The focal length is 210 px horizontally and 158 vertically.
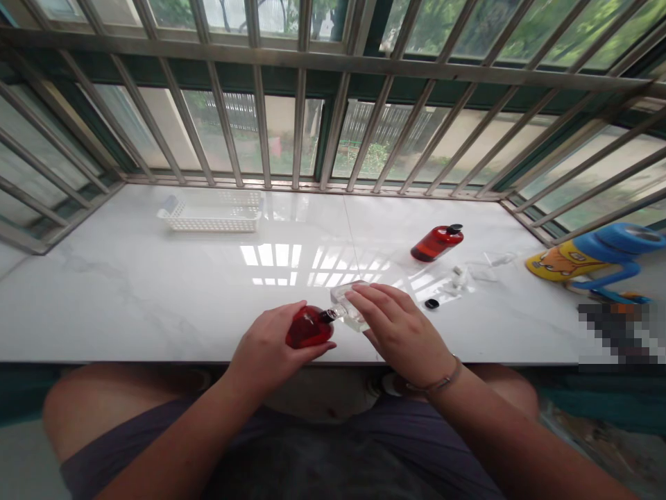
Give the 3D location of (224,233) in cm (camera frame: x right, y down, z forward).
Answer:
(-31.4, -6.3, 58.1)

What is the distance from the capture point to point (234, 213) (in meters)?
0.69

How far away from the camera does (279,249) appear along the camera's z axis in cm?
116.3

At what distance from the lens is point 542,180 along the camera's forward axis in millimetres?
854

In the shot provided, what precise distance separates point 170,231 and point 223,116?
1.399ft

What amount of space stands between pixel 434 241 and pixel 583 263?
33.0 cm

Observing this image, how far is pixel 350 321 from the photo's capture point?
336 millimetres

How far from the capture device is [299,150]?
2.033ft

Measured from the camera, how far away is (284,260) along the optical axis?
4.184 feet

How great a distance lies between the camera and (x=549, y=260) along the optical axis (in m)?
0.63

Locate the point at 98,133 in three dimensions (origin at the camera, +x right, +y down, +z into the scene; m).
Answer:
(-0.688, -0.453, 0.534)

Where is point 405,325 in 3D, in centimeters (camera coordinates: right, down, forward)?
(8.5, 11.9, 27.3)

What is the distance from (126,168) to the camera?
0.65 metres

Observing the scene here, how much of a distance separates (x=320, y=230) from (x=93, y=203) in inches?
27.21

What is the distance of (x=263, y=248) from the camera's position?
3.725ft
